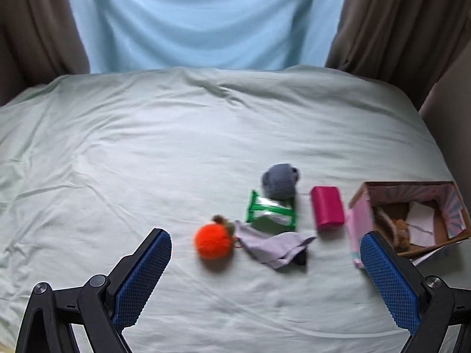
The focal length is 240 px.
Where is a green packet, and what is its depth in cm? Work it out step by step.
Pixel: (267, 216)
Edge pixels: (248, 207), (295, 223)
Size in pixels = √((295 - 248)² + (223 - 207)²) = 50 px
True size ≈ 11.4 cm
Depth = focal length · true size / size in pixels = 240 · 11.4 / 50 = 54.7 cm
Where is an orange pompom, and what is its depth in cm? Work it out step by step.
Pixel: (212, 240)
Edge pixels: (205, 224), (219, 258)
Size in pixels = √((219 - 205)² + (258 - 224)²) = 37 px
True size ≈ 7.4 cm
Depth = focal length · true size / size in pixels = 240 · 7.4 / 37 = 48.0 cm
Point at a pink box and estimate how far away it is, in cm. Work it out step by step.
Pixel: (327, 205)
Edge pixels: (313, 209), (342, 204)
Size in pixels = √((342 - 313)² + (209 - 204)²) = 29 px
True size ≈ 7.2 cm
Depth = focal length · true size / size in pixels = 240 · 7.2 / 29 = 59.6 cm
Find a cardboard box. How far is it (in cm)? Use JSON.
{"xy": [451, 217], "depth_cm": 51.7}
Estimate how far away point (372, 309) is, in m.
0.452
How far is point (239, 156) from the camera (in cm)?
67.1
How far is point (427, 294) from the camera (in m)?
0.062
